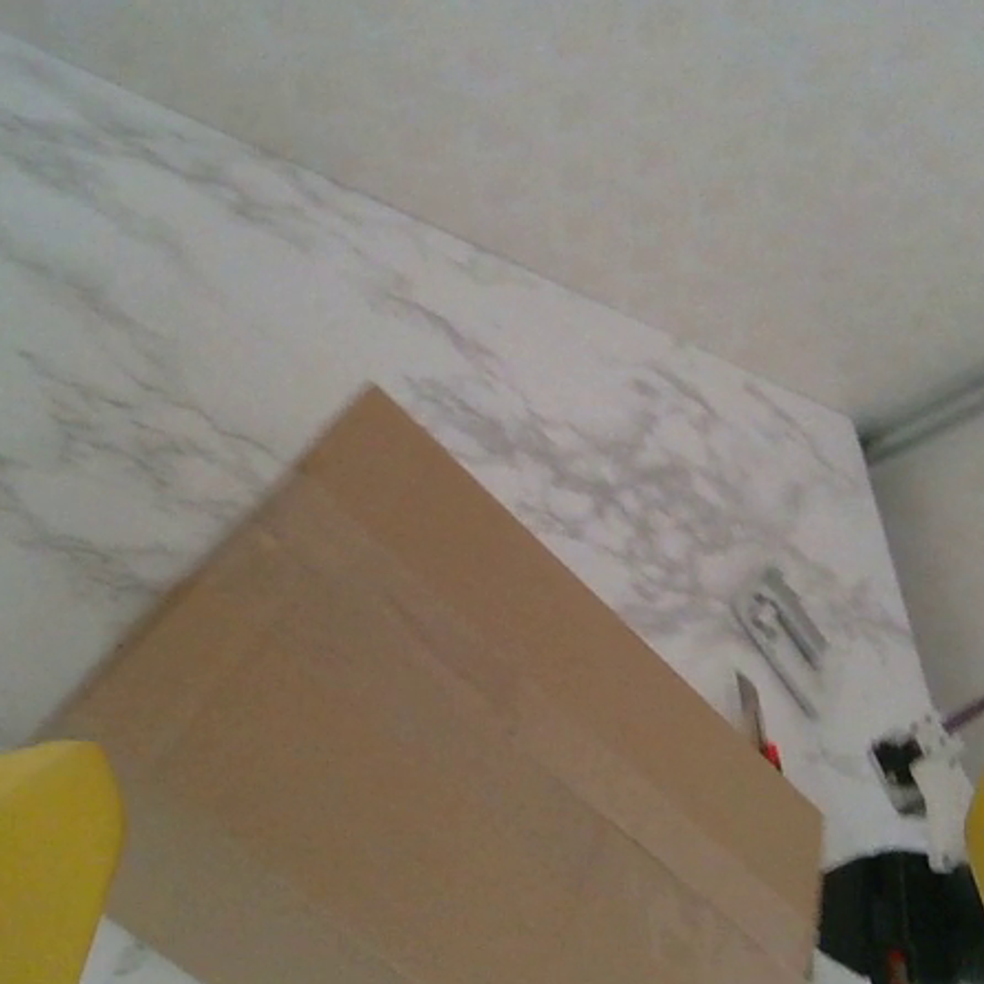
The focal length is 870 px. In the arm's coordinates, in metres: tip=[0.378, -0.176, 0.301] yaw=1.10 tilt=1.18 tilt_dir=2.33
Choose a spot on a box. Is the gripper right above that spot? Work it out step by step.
Box: pixel (442, 821)
Going straight down, the gripper lands at: (13, 948)
Error right in the picture ≈ 0.063 m
Error up in the picture ≈ 0.025 m
Picture right, in the arm's axes = (cos(yaw), sin(yaw)) = (cos(1.10), sin(1.10)) = (0.454, 0.891)
Picture up, in the arm's axes = (-sin(yaw), cos(yaw)) = (-0.891, 0.454)
Move = error right × picture right + error up × picture up = 0.063 × (0.454, 0.891) + 0.025 × (-0.891, 0.454) = (0.006, 0.067) m
New position = tip + move = (0.378, -0.176) + (0.006, 0.067) = (0.384, -0.109) m
Distance to move = √(0.006² + 0.067²) = 0.067 m
Lined up (within 0.02 m)? 0.067 ≥ 0.02, so no
